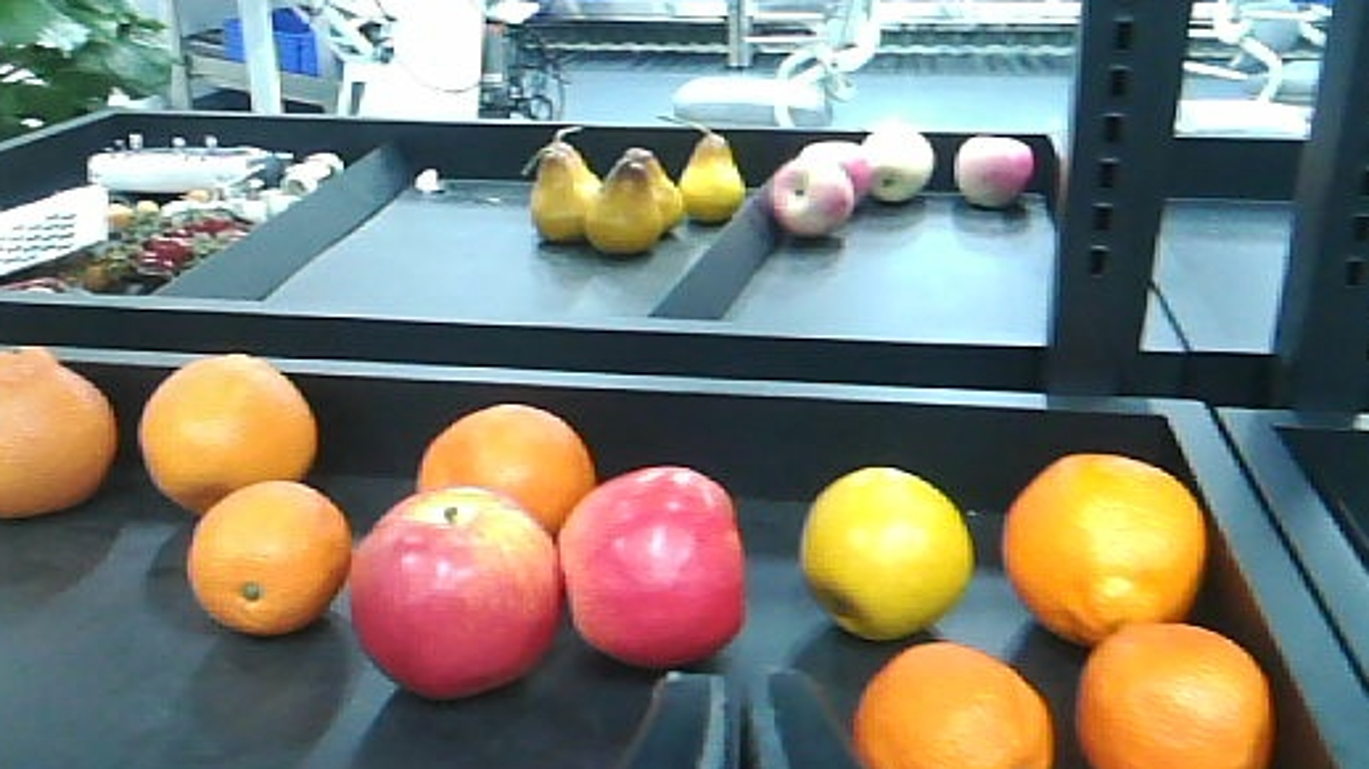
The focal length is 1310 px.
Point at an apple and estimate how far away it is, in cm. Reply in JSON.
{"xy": [453, 572], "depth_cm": 56.4}
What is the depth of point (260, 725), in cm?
58.5
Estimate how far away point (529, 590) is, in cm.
58.1
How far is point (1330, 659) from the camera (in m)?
0.516
